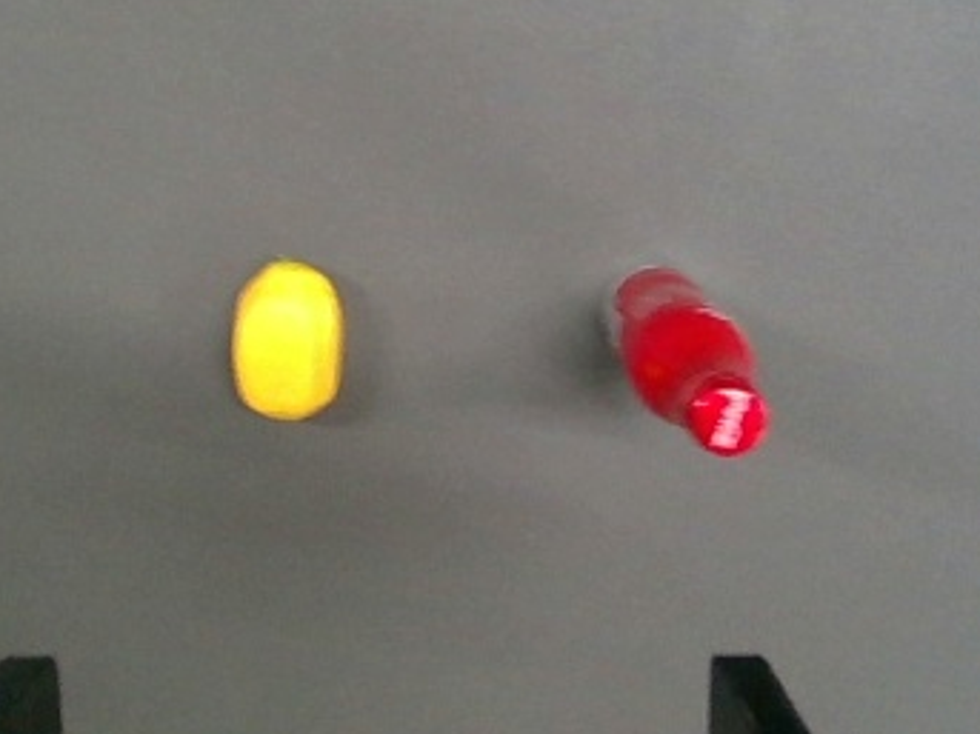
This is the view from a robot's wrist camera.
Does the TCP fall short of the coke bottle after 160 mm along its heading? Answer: yes
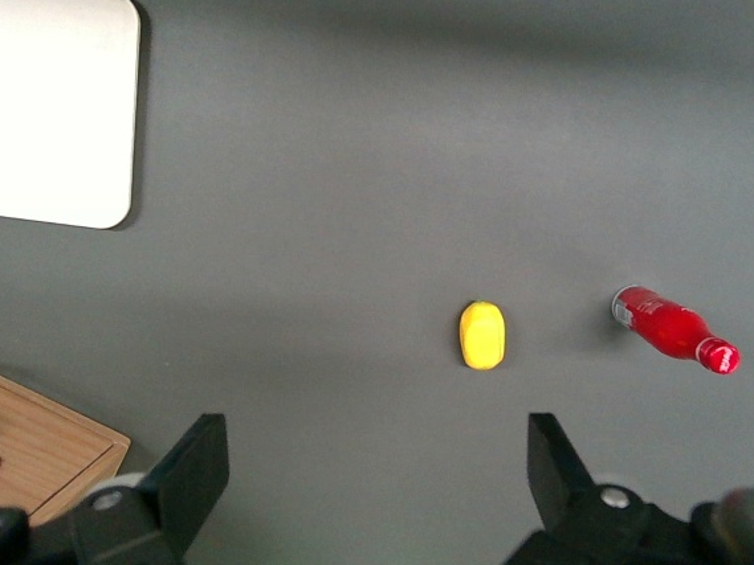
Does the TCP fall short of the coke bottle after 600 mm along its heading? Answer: no
